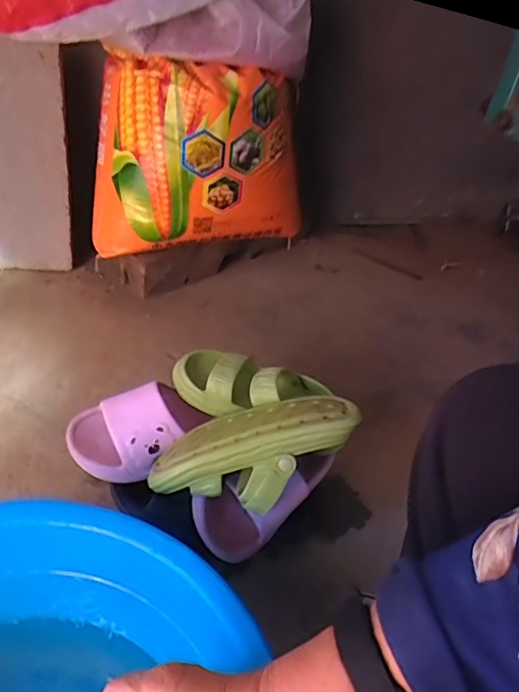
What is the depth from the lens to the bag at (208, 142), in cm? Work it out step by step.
Opposite edges: (96, 164), (296, 164)
Physical size across the view ≈ 37.0 cm
Size in pixels = 296 - 96 = 200 px
Focal length ≈ 540 px
Depth = focal length · physical size / size in pixels = 540 · 37.0 / 200 = 99.9 cm
